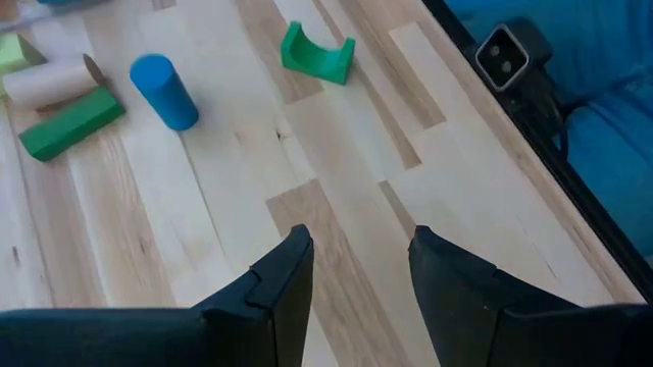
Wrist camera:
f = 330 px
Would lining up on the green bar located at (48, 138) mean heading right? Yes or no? No.
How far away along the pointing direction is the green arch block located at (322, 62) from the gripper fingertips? Around 222 mm.
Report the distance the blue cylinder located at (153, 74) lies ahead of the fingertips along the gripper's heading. Around 143 mm.
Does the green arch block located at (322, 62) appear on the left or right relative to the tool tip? Left.
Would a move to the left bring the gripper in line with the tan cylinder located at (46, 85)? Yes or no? Yes.
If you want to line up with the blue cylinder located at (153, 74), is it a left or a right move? Left.
